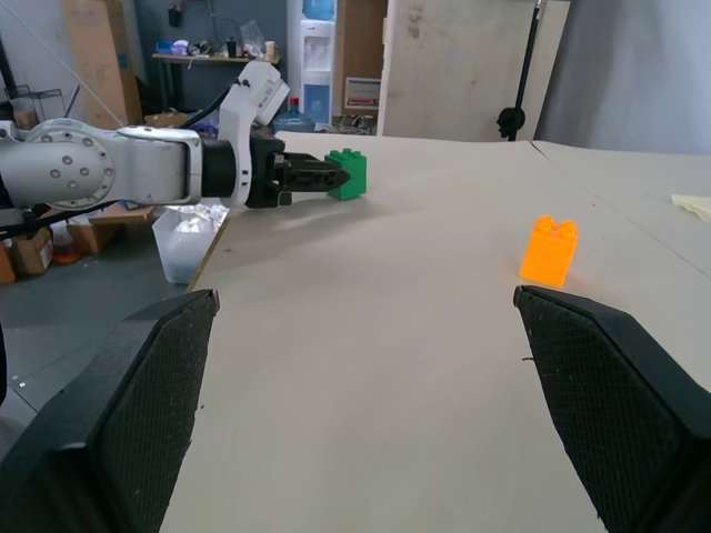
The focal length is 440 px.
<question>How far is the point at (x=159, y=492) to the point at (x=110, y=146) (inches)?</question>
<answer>11.6</answer>
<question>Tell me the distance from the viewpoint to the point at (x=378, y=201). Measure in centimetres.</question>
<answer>44.9</answer>
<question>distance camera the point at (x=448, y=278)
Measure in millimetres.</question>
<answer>319</answer>
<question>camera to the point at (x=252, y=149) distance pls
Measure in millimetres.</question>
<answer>364</answer>
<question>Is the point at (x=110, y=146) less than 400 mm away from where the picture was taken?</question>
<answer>Yes.</answer>
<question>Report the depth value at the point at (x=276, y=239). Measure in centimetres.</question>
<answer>36.1</answer>
